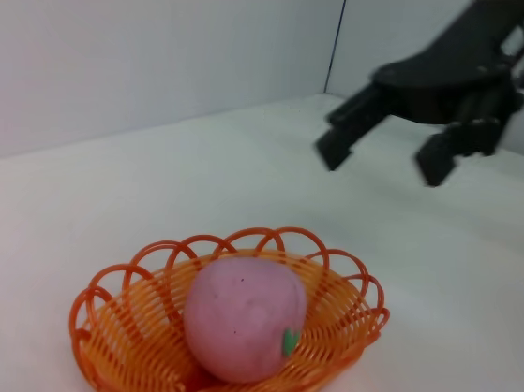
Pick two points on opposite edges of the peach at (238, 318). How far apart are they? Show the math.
True size ≈ 5.8 cm
Edges: (184, 305), (301, 334)
Apparent size = √((301 - 184)² + (334 - 305)²) = 121 px
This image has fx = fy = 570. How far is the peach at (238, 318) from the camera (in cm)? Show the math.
Distance = focal length · true size / apparent size = 570 · 5.8 / 121 = 27.3 cm
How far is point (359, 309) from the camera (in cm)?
31.1
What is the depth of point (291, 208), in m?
0.49
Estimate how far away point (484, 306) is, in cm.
39.7
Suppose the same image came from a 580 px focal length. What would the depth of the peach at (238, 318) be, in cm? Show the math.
Distance = focal length · true size / apparent size = 580 · 5.8 / 121 = 27.8 cm
